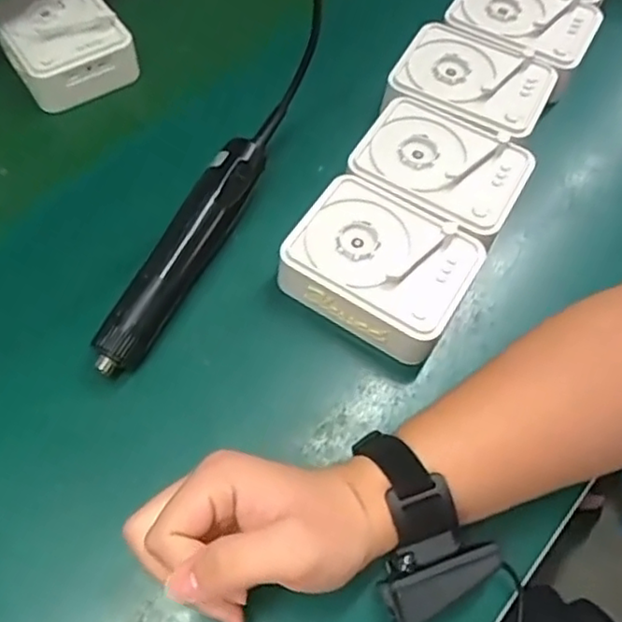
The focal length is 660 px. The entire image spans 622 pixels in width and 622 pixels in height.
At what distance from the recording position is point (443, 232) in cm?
47.2

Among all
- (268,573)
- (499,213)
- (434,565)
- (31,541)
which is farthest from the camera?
(499,213)

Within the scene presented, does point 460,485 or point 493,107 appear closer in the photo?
point 460,485

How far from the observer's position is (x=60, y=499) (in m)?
0.451

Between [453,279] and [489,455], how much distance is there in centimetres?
12.8

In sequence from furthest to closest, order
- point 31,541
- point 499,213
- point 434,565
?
point 499,213
point 31,541
point 434,565

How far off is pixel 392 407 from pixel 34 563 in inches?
10.27

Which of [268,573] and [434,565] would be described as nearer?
[268,573]

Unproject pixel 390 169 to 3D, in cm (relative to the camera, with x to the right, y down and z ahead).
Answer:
(6.1, -10.9, 50.3)

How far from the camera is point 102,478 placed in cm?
46.2

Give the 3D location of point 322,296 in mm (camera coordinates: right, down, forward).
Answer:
(8, -10, 461)

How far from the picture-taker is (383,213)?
0.481 meters

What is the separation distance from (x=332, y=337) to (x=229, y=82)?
285mm

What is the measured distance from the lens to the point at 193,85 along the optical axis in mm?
613

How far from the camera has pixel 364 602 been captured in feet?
1.292

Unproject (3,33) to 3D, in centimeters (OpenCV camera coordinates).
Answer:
(-27.5, -24.9, 56.7)

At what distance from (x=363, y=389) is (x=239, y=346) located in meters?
0.096

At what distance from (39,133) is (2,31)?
0.308 ft

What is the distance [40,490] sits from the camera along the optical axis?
450 mm

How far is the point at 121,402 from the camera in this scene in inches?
18.63

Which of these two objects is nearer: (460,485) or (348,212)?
(460,485)

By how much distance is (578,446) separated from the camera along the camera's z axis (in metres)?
0.388

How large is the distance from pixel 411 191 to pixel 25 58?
0.353m
